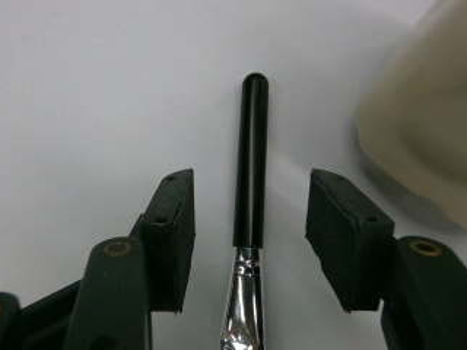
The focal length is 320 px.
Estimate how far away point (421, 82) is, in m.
0.09
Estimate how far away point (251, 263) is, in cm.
9.8
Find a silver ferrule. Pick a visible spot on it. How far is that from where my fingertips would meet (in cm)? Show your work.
Where the fingertips would meet: pixel (250, 193), depth ≈ 11.2 cm
Silver ferrule: pixel (240, 323), depth ≈ 9.4 cm
Forward = object depth − fingertip depth = 9.4 − 11.2 = -1.8 cm
Right of the fingertips ≈ -0.5 cm
Down from the fingertips ≈ 3.8 cm
Distance = √(forward² + right² + down²) = √((-1.8)² + (-0.5)² + 3.8²) = 4.2 cm
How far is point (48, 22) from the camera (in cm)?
14.6
